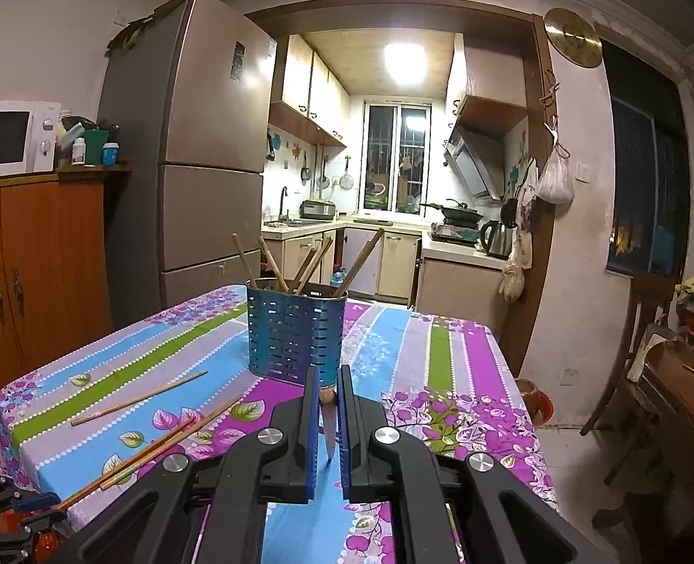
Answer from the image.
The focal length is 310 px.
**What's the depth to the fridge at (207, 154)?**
About 93.5 cm from the camera.

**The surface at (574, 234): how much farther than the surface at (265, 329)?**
I'd say 68.1 cm.

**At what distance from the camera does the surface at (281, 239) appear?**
I'd estimate 177.5 cm.

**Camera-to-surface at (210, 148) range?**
It's 94.5 cm away.

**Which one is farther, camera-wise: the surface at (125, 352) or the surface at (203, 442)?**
Looks like the surface at (125, 352).

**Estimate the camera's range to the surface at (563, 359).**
124.0 cm.

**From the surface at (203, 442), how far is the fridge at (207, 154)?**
That's roughly 96.0 cm.

